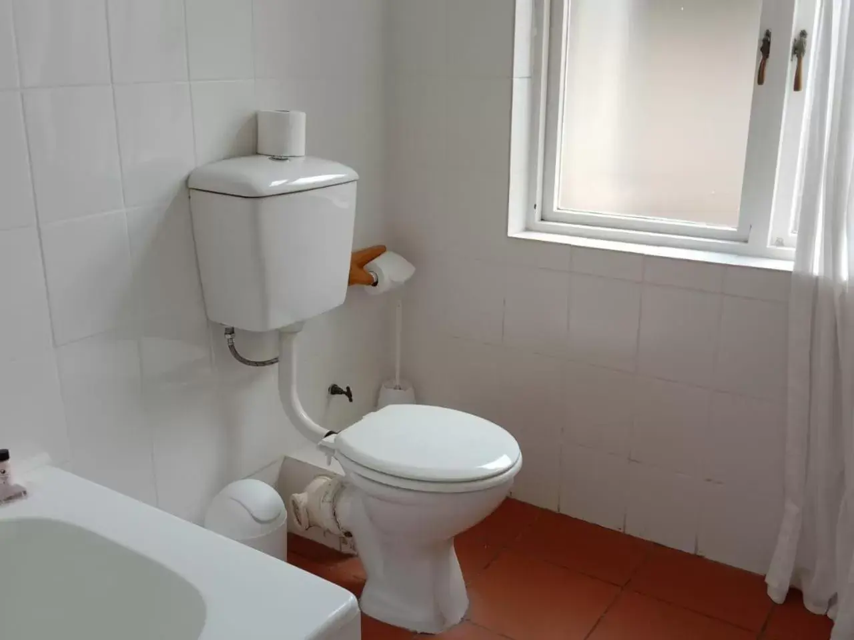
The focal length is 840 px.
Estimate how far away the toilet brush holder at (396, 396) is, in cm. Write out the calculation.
Edge pixels: (378, 395), (415, 395)
Physical size: about 11.1 cm
Size in pixels = 415 - 378 = 37 px
Distance = focal length * physical size / size in pixels = 840 * 11.1 / 37 = 252.0 cm
